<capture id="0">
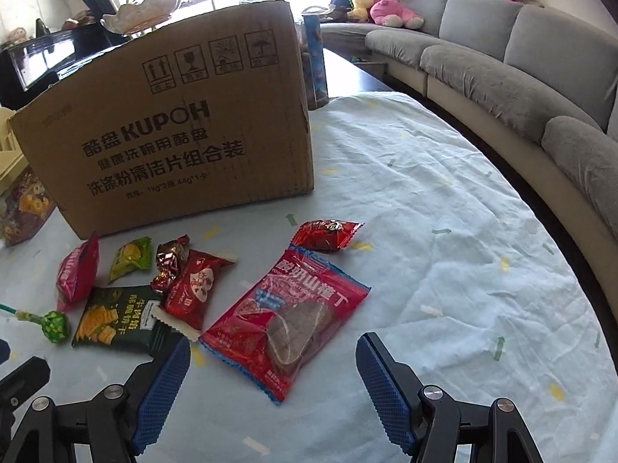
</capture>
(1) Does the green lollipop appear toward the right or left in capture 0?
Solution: Left
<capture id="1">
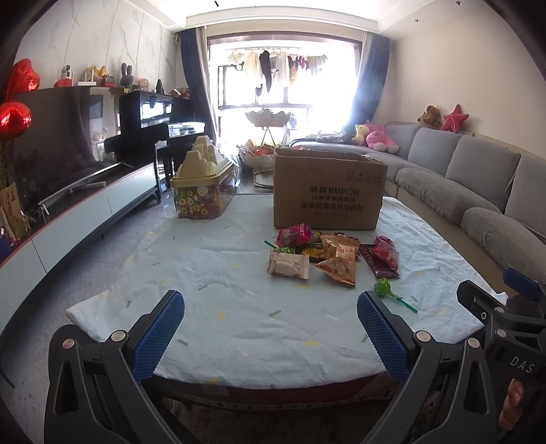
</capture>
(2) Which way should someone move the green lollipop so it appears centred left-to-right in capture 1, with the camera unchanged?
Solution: Left
